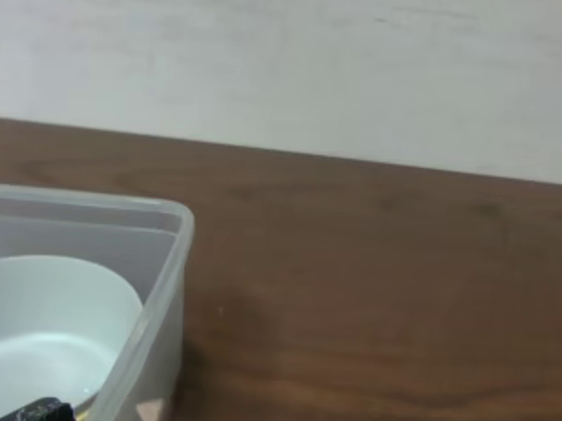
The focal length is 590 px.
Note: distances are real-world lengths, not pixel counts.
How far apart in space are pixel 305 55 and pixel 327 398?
0.34 m

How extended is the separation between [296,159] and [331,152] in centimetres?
3.7

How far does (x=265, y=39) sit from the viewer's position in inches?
21.87

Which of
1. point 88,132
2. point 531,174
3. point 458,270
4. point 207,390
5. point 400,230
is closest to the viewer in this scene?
point 207,390

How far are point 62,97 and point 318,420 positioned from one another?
44.7 cm

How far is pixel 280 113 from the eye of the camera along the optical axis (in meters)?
0.59

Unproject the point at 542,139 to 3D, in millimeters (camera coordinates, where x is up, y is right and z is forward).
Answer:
(70, 257, 557)

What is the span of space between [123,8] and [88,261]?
13.21 inches

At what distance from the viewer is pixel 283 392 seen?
13.05 inches

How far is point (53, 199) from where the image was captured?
1.013ft

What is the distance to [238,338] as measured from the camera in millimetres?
372

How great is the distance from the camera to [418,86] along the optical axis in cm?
55.3

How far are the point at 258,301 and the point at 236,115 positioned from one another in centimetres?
24.8

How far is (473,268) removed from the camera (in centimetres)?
44.6

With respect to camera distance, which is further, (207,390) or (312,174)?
(312,174)

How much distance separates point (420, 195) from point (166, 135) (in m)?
0.26

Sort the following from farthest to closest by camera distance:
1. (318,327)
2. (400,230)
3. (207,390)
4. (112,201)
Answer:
(400,230)
(318,327)
(207,390)
(112,201)

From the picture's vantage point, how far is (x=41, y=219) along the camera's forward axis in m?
0.31

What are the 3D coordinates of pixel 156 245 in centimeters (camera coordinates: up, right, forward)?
(-1.7, -6.0, 30.1)

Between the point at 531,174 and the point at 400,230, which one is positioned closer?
the point at 400,230

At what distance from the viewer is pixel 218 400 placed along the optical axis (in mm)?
327

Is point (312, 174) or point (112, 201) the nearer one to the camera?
point (112, 201)

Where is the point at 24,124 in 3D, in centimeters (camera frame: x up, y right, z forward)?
(8.7, -26.1, 65.0)
